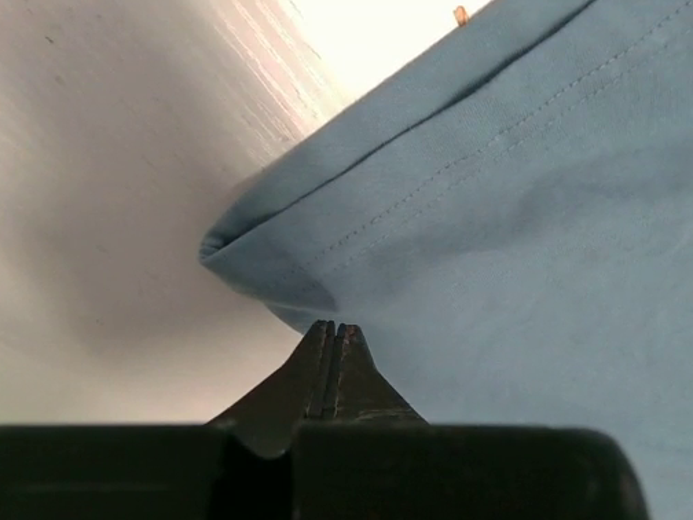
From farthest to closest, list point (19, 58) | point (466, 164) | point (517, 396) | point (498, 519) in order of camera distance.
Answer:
point (517, 396)
point (466, 164)
point (19, 58)
point (498, 519)

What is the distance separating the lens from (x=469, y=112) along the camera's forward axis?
0.146m

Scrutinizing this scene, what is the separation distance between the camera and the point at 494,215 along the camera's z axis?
0.537 ft

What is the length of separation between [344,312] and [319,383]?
0.263ft

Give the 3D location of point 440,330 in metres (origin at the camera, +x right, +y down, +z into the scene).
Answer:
(0.033, 0.025, 0.189)

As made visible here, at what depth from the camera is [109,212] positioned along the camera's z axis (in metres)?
0.151

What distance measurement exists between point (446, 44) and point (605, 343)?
0.135 metres

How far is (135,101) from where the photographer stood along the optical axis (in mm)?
136

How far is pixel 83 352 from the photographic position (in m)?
0.175

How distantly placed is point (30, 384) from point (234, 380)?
0.067 meters

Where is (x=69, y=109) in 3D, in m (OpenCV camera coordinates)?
(-0.069, -0.037, 0.135)

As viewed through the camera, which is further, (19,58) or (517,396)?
(517,396)

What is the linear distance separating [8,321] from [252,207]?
84mm

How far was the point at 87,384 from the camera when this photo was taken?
0.599ft

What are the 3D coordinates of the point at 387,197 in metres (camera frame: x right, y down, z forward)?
(0.012, -0.018, 0.157)

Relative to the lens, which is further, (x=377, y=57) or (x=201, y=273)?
(x=201, y=273)

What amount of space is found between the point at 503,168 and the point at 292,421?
10.5 cm

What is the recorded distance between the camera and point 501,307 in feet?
0.612

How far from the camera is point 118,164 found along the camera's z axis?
0.144 metres

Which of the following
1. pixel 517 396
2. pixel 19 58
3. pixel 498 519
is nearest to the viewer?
pixel 498 519

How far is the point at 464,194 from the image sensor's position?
15.8 cm

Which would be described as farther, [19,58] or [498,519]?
[19,58]

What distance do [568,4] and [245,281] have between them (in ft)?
0.383
